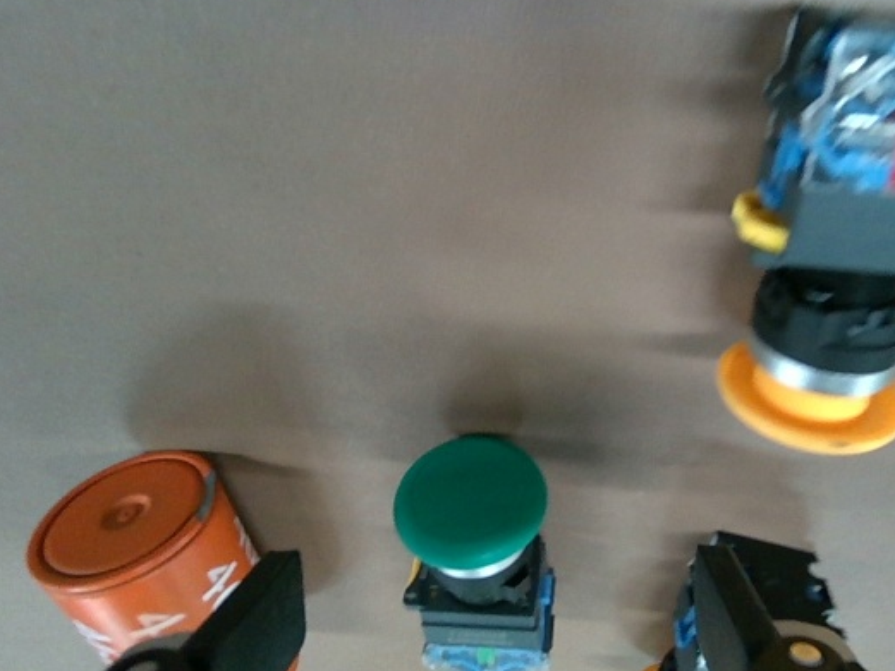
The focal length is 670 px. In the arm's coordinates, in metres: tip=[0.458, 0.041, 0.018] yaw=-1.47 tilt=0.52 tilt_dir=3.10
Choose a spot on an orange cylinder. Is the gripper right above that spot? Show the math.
Orange cylinder: at (145, 548)
Spot straight below the gripper: (503, 562)
Gap right in the image ~ -0.090 m
Gap up in the image ~ 0.001 m
Image right, in the arm's axes = (cos(yaw), sin(yaw)) = (cos(-1.47), sin(-1.47)) = (0.101, -0.995)
Image up, in the arm's axes = (-sin(yaw), cos(yaw)) = (0.995, 0.101)
Move = gap right * image right + gap up * image up = -0.090 * (0.101, -0.995) + 0.001 * (0.995, 0.101) = (-0.008, 0.090) m
Goal = tip + move = (0.458, 0.041) + (-0.008, 0.090) = (0.450, 0.131) m
Distance to move = sqrt((-0.008)**2 + 0.090**2) = 0.090 m
Lined up (within 0.02 m)? 0.090 >= 0.02, so no
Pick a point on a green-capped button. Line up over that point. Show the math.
Green-capped button: at (473, 496)
Spot straight below the gripper: (503, 562)
Gap right in the image ~ -0.008 m
Gap up in the image ~ 0.013 m
Image right, in the arm's axes = (cos(yaw), sin(yaw)) = (cos(-1.47), sin(-1.47)) = (0.101, -0.995)
Image up, in the arm's axes = (-sin(yaw), cos(yaw)) = (0.995, 0.101)
Move = gap right * image right + gap up * image up = -0.008 * (0.101, -0.995) + 0.013 * (0.995, 0.101) = (0.012, 0.009) m
Goal = tip + move = (0.458, 0.041) + (0.012, 0.009) = (0.470, 0.050) m
Distance to move = sqrt(0.012**2 + 0.009**2) = 0.015 m
Lined up already (within 0.02 m)? 0.015 < 0.02, so yes
